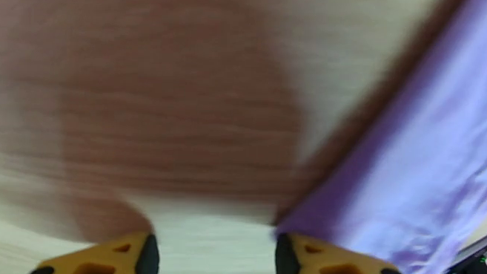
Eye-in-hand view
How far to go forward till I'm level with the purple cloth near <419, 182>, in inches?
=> 0.6 in
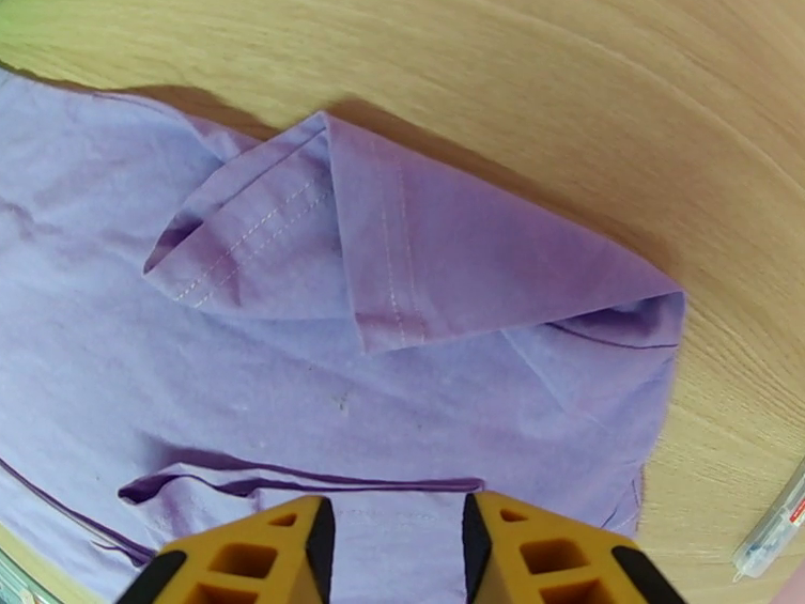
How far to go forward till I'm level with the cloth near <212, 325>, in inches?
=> 3.5 in
